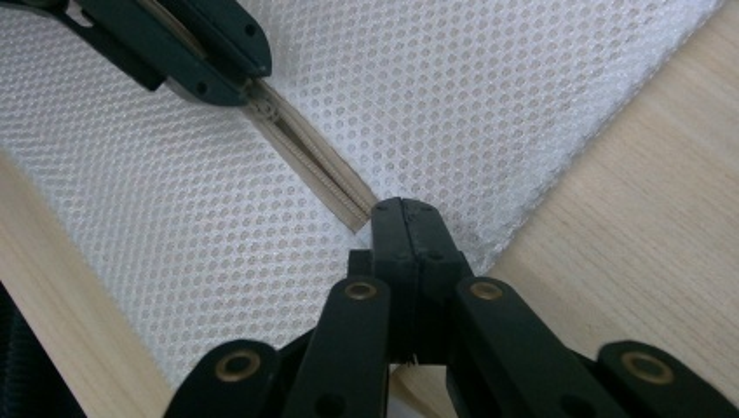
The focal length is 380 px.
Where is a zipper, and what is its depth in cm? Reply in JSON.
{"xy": [293, 136], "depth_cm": 12.3}
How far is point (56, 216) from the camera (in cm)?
13.6
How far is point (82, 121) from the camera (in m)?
0.141
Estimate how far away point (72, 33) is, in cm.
14.8
